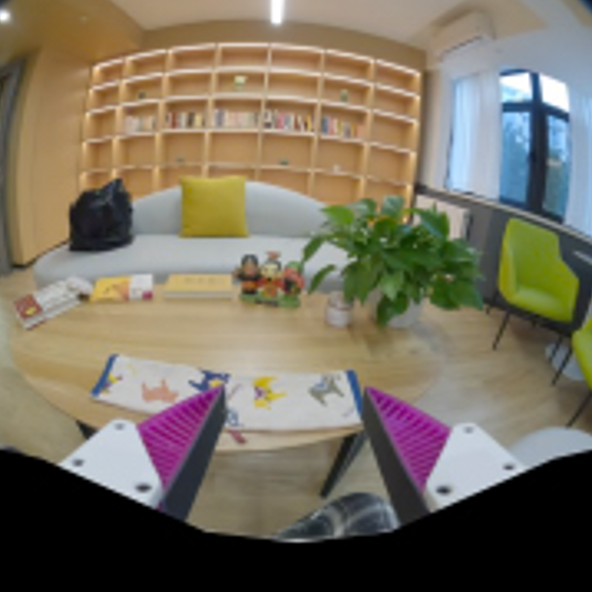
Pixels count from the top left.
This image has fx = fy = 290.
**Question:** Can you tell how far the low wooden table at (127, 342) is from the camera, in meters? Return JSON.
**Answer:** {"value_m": 0.569}

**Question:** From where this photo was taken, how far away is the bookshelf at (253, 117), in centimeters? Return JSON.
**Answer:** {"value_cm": 265.0}

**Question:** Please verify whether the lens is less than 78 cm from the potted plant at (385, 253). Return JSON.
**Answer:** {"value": true}

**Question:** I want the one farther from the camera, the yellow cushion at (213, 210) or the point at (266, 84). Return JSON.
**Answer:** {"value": "point at (266, 84)"}

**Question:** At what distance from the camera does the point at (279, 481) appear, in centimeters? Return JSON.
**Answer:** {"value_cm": 78.0}

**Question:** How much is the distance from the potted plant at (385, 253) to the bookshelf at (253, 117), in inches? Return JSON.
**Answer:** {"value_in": 111.2}

